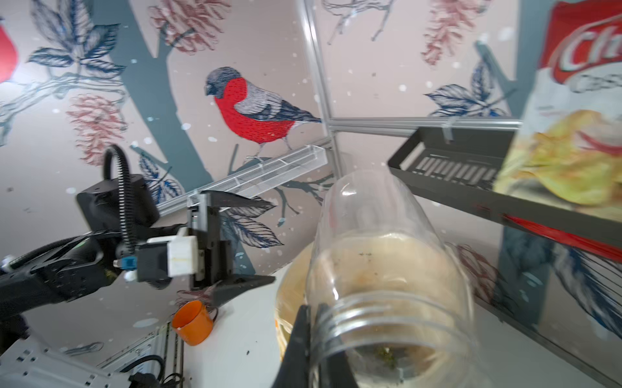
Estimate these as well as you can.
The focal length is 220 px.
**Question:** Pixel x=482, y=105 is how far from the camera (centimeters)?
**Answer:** Its depth is about 41.7 centimeters.

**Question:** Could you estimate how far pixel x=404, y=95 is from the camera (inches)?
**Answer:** About 21.5 inches from the camera.

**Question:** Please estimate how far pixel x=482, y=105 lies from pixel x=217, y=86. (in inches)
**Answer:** Approximately 26.3 inches.

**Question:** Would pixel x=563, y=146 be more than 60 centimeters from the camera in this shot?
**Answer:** no

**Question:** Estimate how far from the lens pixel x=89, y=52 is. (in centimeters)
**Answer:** Estimated at 51.4 centimeters.

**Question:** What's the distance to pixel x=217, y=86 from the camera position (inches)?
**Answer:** The depth is 25.7 inches.

